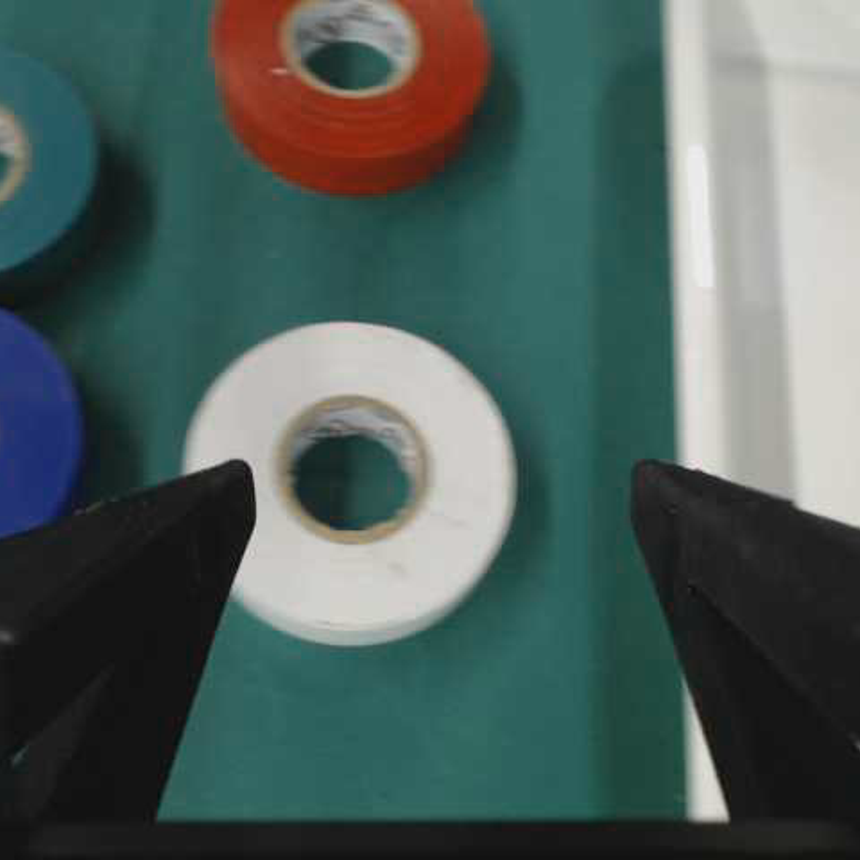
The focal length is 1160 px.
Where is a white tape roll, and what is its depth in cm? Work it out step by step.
Position in the image: (330, 586)
Endpoints: (298, 329), (418, 629)
Size in the image = sqrt((418 - 298)**2 + (629 - 329)**2) = 323 px
Real size ~ 7.6 cm
Distance = focal length * real size / size in the image = 1160 * 7.6 / 323 = 27.3 cm
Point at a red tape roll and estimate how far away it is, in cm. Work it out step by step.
Position in the image: (382, 138)
Endpoints: (223, 97), (479, 97)
Size in the image = 479 - 223 = 256 px
Real size ~ 6.7 cm
Distance = focal length * real size / size in the image = 1160 * 6.7 / 256 = 30.4 cm
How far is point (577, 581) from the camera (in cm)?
28.3
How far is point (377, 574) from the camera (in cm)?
25.9
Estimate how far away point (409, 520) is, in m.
0.265
